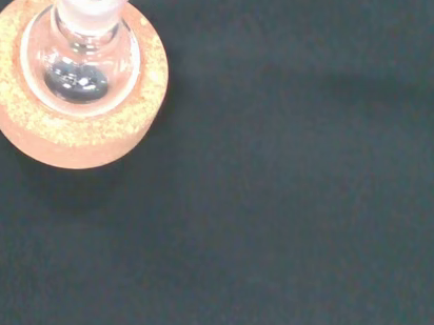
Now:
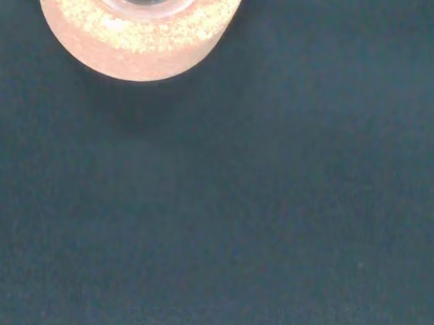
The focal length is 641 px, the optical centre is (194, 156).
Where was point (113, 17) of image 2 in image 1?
[52, 116]
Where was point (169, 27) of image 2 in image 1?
[101, 124]
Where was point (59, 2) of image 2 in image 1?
[4, 105]
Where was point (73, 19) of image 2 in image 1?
[17, 119]
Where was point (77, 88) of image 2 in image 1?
[21, 177]
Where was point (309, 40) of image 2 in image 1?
[226, 128]
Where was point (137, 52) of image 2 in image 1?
[74, 145]
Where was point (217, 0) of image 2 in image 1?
[143, 99]
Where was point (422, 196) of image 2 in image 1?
[330, 261]
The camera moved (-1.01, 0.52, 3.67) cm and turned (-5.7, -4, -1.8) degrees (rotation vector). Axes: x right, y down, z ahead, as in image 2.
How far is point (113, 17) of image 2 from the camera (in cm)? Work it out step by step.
In image 1: (52, 116)
Lens distortion: small
With the camera's turn undone = (52, 116) rotated by (5.7, 4, 1.8) degrees = (99, 49)
Parallax in y = 49 − 17 = 32 px
Pixels from centre = 49 − 156 = -107 px
Depth = (focal length × move down − pixels from centre × move ahead) ÷ parallax = (641 × 0.52 − (-107) × 3.67) ÷ 32 = (333.32 − (-392.69)) ÷ 32 = 726.01 ÷ 32 = 22.7 cm
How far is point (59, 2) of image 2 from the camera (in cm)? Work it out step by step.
In image 1: (4, 105)
Lens distortion: small
With the camera's turn undone = (4, 105) rotated by (5.7, 4, 1.8) degrees = (52, 36)
Parallax in y = 36 − 2 = 34 px
Pixels from centre = 36 − 156 = -120 px
Depth = (focal length × move down − pixels from centre × move ahead) ÷ parallax = (641 × 0.52 − (-120) × 3.67) ÷ 34 = (333.32 − (-440.4)) ÷ 34 = 773.72 ÷ 34 = 22.8 cm
